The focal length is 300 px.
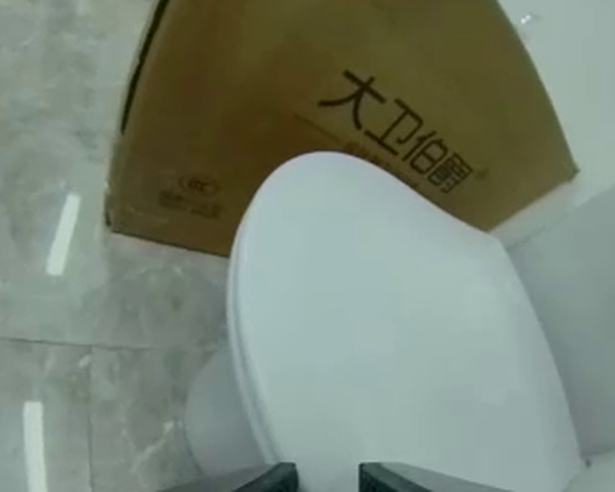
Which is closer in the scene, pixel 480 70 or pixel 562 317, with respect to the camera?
pixel 562 317

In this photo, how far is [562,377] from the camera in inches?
12.08

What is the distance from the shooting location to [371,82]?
403 millimetres

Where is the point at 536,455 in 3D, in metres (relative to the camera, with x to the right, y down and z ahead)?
(0.194, 0.165, 0.172)

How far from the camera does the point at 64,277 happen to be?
1.401 ft

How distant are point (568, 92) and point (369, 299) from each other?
3.035ft

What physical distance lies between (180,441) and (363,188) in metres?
0.442

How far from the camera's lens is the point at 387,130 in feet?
1.536

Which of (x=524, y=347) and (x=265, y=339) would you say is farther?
(x=524, y=347)

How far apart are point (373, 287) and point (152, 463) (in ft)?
1.405

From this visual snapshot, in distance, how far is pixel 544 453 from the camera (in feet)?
0.604

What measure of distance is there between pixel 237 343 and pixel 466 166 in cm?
57.4

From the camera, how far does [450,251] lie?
0.843 feet

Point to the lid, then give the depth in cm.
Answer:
(385, 339), 14.4 cm

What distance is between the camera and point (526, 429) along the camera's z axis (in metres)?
0.181

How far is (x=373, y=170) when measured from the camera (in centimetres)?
25.3

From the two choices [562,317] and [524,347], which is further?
[562,317]

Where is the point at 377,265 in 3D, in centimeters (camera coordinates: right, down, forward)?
(4.1, 1.1, 17.3)
